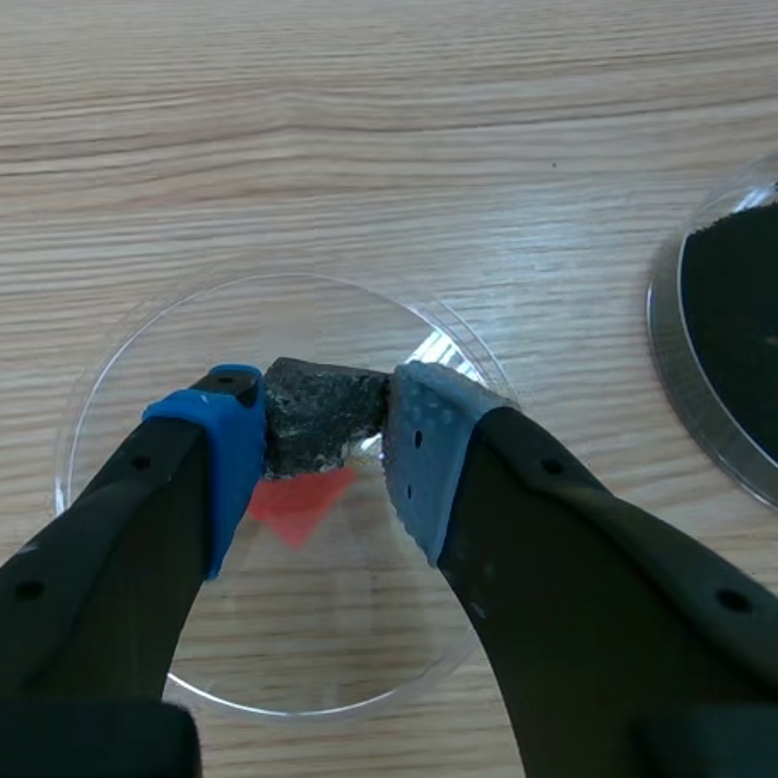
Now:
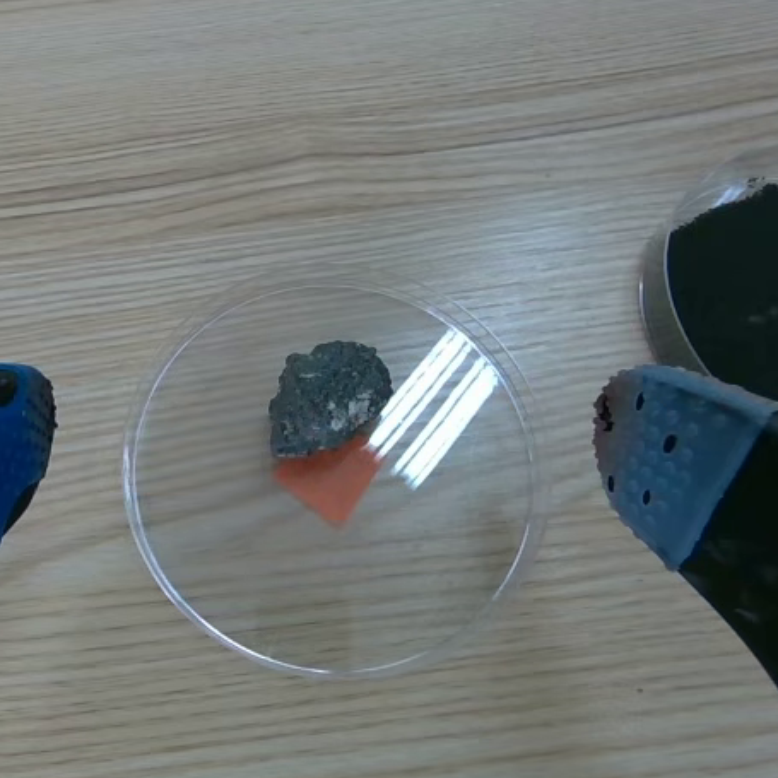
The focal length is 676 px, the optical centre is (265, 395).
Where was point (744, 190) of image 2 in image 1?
[770, 194]
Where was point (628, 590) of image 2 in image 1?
hidden
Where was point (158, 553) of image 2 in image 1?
hidden
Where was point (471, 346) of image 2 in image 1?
[455, 350]
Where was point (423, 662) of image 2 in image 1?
[376, 706]
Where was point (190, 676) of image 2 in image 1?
hidden
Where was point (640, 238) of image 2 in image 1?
[652, 241]
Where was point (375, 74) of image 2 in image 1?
[371, 40]
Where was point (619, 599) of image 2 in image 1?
hidden
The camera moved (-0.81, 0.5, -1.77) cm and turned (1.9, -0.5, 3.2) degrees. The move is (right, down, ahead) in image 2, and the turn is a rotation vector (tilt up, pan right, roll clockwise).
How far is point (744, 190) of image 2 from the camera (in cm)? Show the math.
In image 1: (770, 194)
Lens distortion: small
Corrected for the turn = (770, 194) rotated by (-1.9, 0.5, -3.2) degrees = (763, 189)
Shift in x = 763 − 744 = 19 px
Pixels from centre = 763 − 265 = 498 px
Depth = (focal length × move right − pixels from centre × move ahead) / shift = (676 × (-0.81) − 498 × (-1.77)) / 19 = (-547.56 − (-881.46)) / 19 = 333.9 / 19 = 17.6 cm
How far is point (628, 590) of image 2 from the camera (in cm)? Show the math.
In image 1: hidden, so can't triangulate
Depth ≈ 14.6 cm
